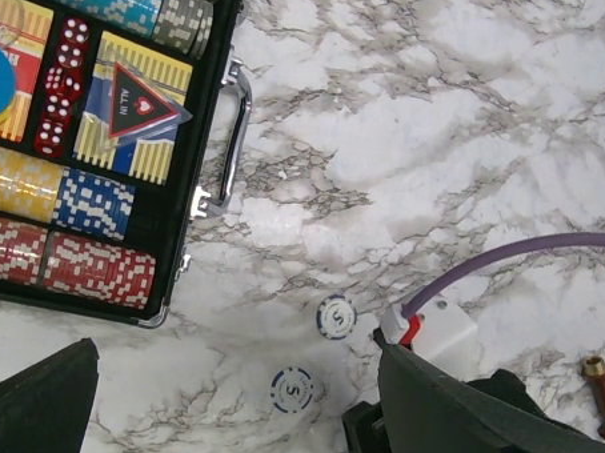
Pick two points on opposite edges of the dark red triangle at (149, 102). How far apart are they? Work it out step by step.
Actual span ~ 3.9 cm
Edges: (113, 100), (170, 104)
Span in pixels = sqrt((170 - 113)**2 + (104 - 100)**2) = 57 px
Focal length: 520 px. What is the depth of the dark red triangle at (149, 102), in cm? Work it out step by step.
Distance = focal length * actual span / span in pixels = 520 * 3.9 / 57 = 35.6 cm
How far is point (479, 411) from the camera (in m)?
0.093
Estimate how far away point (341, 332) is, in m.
0.469
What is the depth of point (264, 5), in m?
0.430
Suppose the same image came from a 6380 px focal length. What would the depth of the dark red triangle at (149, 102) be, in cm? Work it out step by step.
Distance = focal length * actual span / span in pixels = 6380 * 3.9 / 57 = 436.5 cm
